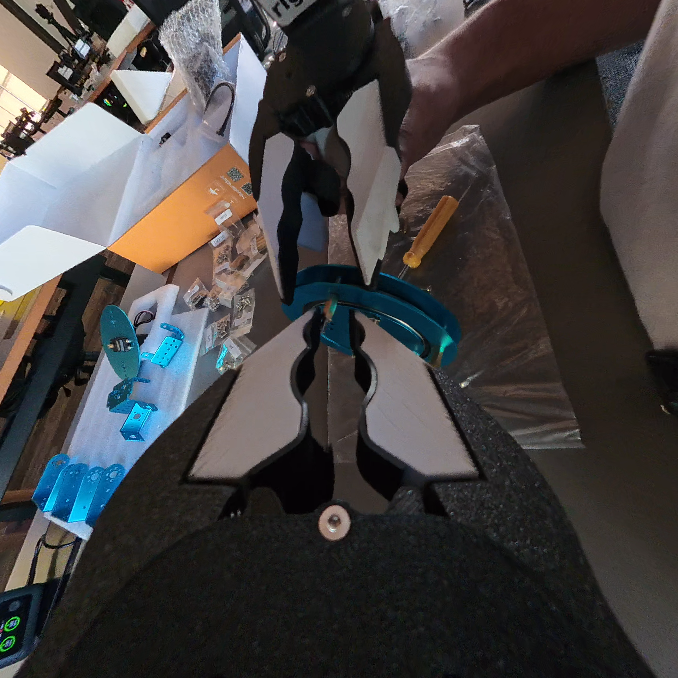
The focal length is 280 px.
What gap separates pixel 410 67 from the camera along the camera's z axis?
0.642ft

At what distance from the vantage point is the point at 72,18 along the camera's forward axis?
13.448 feet

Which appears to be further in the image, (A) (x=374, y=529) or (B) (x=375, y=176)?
(B) (x=375, y=176)

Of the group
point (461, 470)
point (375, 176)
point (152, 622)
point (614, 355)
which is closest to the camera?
point (152, 622)

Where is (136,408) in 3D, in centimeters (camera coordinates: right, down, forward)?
(-26.9, 9.2, 37.7)

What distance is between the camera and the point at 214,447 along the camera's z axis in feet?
0.226

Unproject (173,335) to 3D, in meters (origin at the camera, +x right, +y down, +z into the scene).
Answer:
(-0.238, -0.005, 0.410)

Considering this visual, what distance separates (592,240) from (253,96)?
0.517m

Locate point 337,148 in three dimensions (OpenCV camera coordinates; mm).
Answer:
(-1, -120, 180)

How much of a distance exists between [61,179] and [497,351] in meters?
0.977

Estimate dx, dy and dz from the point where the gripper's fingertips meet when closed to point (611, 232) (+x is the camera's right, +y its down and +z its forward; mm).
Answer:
(179, -55, 34)

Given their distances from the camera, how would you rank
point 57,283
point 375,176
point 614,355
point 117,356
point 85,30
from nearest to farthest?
point 375,176, point 614,355, point 117,356, point 57,283, point 85,30

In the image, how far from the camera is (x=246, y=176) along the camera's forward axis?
0.384m

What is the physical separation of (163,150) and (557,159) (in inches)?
25.61

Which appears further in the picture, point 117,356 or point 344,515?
point 117,356

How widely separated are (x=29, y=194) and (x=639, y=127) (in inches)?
39.64

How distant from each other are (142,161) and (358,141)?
65.3 centimetres

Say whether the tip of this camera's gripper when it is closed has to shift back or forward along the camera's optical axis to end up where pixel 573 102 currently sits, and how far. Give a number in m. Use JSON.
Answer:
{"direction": "forward", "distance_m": 0.086}

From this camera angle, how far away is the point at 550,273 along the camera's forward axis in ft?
0.674

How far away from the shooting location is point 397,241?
28.2 centimetres

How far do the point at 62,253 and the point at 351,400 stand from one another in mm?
547

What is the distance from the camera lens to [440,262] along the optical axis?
0.252 meters

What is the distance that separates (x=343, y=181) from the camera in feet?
0.638

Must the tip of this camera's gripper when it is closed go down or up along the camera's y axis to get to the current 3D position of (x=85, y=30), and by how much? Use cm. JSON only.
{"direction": "up", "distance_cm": 408.7}

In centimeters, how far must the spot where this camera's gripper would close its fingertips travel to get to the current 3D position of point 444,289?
12.9

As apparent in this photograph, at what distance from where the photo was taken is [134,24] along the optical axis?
1.900 meters

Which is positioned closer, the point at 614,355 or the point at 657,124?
the point at 657,124
